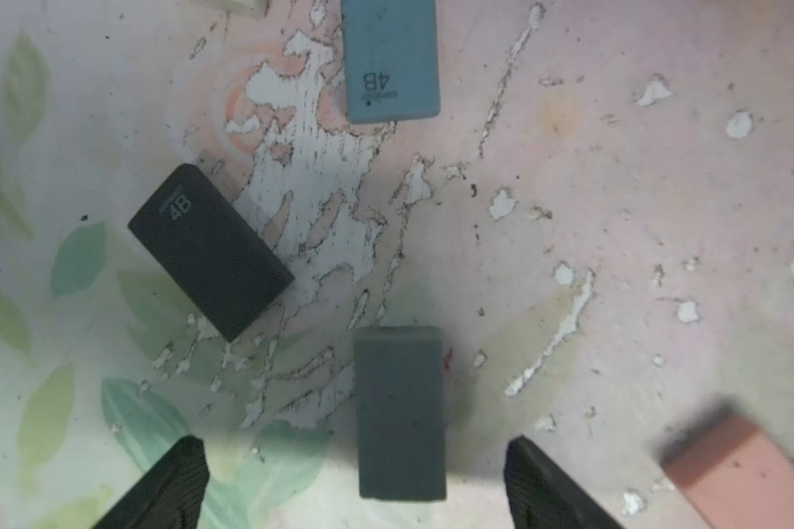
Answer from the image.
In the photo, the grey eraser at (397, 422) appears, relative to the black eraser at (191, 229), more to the right.
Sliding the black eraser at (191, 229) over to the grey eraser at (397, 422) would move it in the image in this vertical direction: down.
